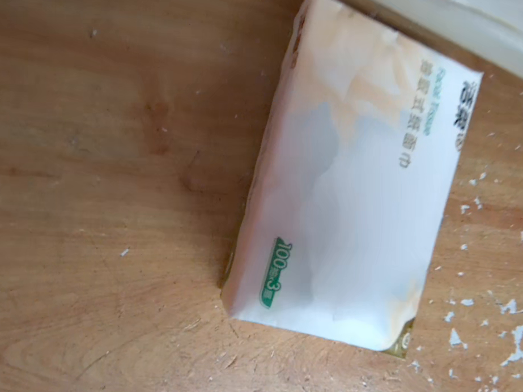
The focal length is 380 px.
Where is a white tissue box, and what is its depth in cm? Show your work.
Position in the image: (374, 101)
Endpoints: (309, 334), (393, 30)
Size in the image = √((393 - 309)² + (334 - 30)²) = 315 px
Actual size ≈ 12.9 cm
Distance from the camera = focal length × actual size / size in the image = 380 × 12.9 / 315 = 15.6 cm
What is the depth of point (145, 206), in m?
0.193
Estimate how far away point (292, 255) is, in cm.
15.8
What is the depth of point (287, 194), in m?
0.157
